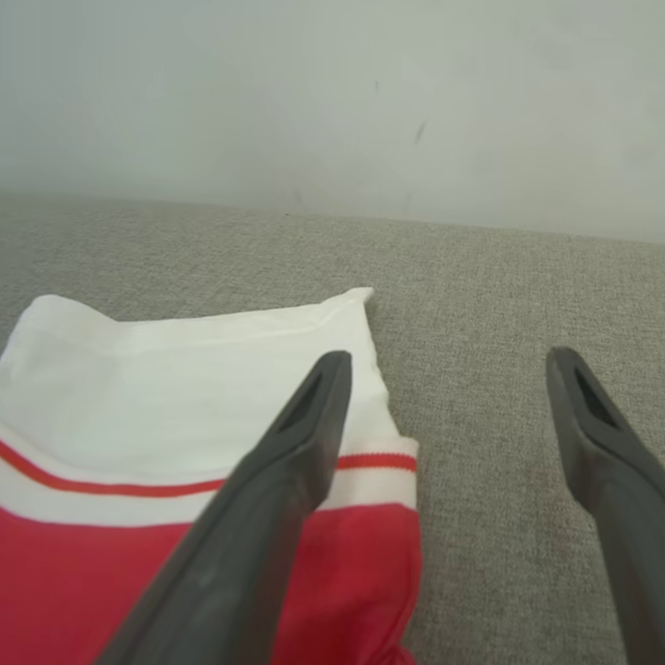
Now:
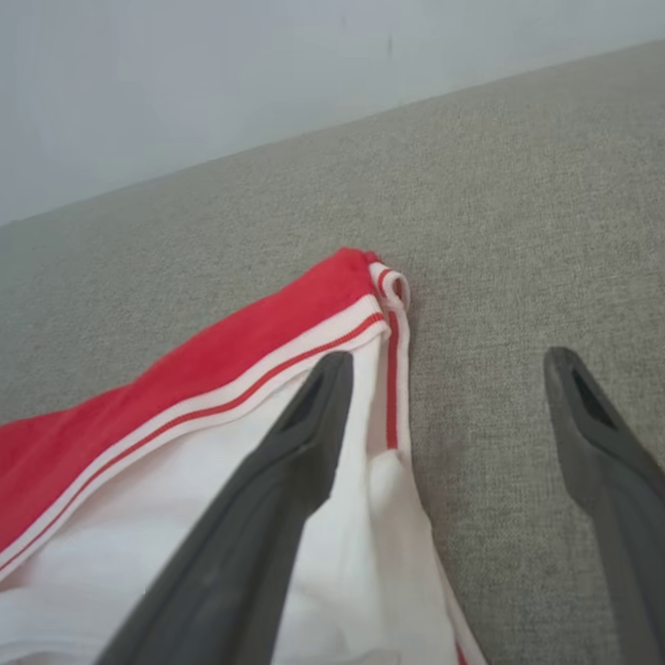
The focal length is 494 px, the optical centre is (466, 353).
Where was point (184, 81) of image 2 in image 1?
[132, 70]
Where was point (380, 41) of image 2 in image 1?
[391, 121]
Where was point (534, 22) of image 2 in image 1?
[573, 170]
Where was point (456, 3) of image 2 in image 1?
[494, 117]
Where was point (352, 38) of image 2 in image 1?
[359, 104]
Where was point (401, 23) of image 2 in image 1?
[423, 112]
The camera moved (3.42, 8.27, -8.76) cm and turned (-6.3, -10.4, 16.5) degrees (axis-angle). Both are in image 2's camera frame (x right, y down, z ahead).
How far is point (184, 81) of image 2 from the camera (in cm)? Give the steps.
Same point in image 1: (132, 70)
Lens distortion: too large to triangulate
Depth by eye: about 48.4 cm
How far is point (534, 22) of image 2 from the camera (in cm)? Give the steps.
Same point in image 1: (573, 170)
Lens distortion: small
Corrected for the turn = (573, 170) rotated by (6.3, 10.4, -16.5) degrees = (607, 55)
Disparity in x = 607 - 534 = 73 px
Pixels from centre = 607 - 466 = 141 px
Depth = (focal length * move right - pixels from centre * move ahead) / disparity = (494 * 3.42 - 141 * (-8.76)) / 73 = (1689.48 - (-1235.16)) / 73 = 2924.64 / 73 = 40.1 cm
